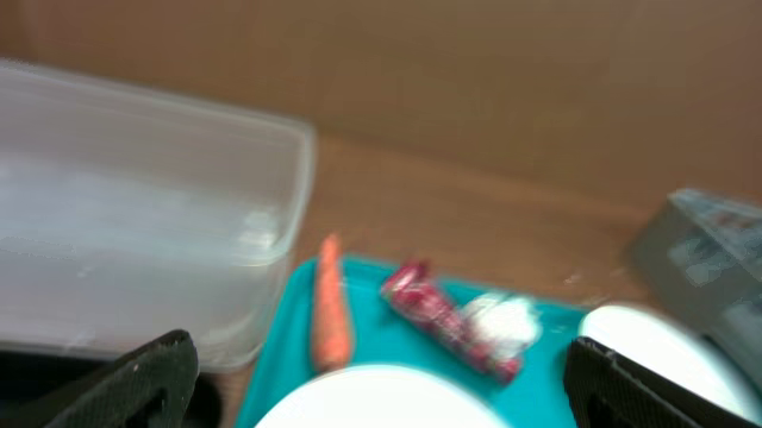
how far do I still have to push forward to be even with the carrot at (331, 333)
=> Approx. 135mm.
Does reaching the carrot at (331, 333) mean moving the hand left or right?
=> My answer: left.
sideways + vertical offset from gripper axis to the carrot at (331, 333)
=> Move the gripper 35mm left and 121mm down.
